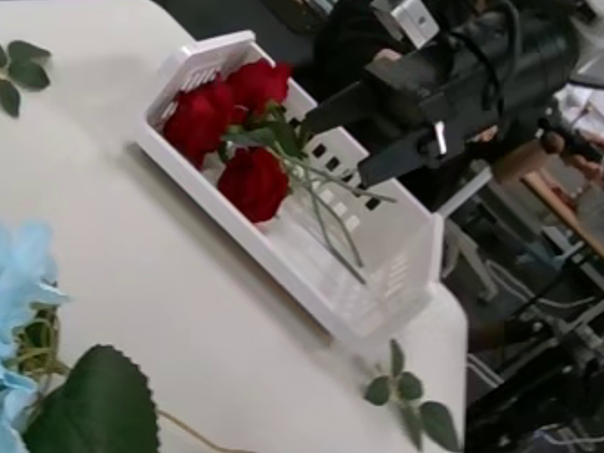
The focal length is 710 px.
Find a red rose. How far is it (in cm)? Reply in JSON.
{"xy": [256, 182], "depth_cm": 75.6}
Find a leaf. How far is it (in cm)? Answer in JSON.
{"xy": [97, 448], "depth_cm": 34.7}
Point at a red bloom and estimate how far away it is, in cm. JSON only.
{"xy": [256, 86], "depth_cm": 87.7}
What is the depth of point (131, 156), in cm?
75.4
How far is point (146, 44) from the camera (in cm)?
100.7
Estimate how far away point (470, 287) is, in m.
3.839
